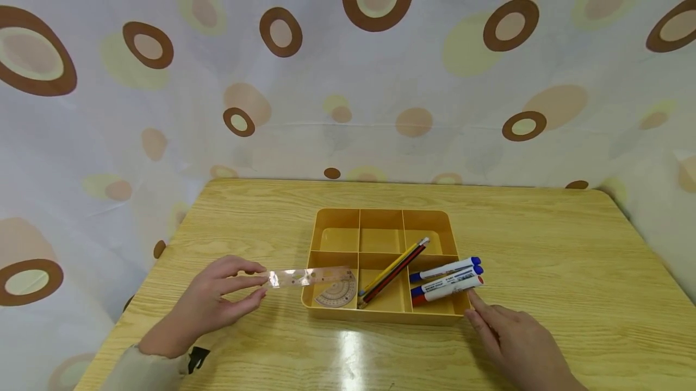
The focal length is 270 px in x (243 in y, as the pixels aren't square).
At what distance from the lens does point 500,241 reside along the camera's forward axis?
0.55 m

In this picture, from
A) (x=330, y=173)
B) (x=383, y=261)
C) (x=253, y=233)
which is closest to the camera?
(x=383, y=261)

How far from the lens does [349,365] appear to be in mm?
420

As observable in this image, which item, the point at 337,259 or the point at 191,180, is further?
the point at 191,180

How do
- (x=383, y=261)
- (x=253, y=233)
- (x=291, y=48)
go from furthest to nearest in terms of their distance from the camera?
1. (x=253, y=233)
2. (x=383, y=261)
3. (x=291, y=48)

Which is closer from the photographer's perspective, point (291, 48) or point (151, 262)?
point (291, 48)

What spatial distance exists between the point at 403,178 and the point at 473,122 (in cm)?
21.3

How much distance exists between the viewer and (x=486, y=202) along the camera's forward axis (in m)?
0.62

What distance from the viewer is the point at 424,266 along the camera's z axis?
47.0cm

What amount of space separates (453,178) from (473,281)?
33.8 cm

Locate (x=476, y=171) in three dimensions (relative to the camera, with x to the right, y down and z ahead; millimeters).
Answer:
(321, -68, 640)

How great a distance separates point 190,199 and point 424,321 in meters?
0.61

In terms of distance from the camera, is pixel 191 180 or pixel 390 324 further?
pixel 191 180

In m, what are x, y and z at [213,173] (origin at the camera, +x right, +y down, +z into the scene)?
(-0.344, -0.068, 0.724)

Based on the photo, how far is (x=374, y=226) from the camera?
1.920ft

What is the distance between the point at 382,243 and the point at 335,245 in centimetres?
9.8

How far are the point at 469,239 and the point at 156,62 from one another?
26.81 inches

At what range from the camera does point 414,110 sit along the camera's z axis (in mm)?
537

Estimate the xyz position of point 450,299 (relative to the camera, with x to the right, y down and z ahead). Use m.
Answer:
(0.192, 0.203, 0.478)

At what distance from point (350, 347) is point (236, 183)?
1.719 ft

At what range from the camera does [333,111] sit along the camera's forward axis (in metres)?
0.55

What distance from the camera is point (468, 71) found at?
467 millimetres

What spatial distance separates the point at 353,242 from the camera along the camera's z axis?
57.1 centimetres
